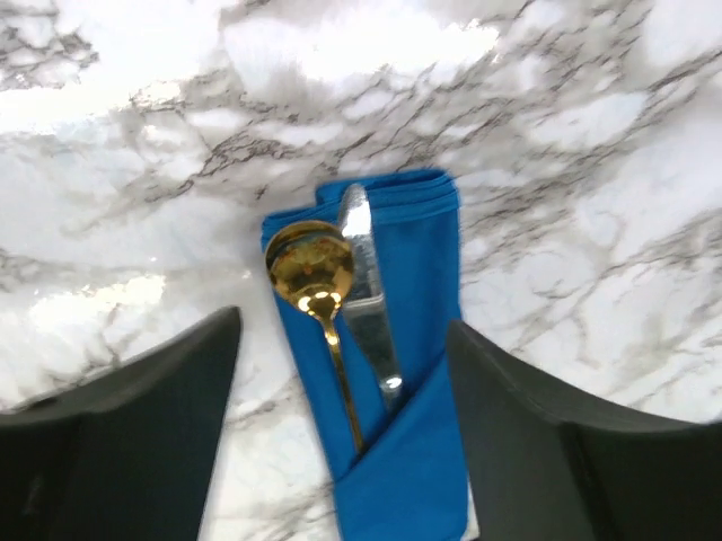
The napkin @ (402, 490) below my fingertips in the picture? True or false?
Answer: true
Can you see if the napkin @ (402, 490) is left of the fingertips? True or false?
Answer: false
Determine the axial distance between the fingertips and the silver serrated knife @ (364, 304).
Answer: around 0.050 m
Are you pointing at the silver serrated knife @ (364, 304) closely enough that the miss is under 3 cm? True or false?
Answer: false
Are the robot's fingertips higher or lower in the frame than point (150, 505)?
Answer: higher
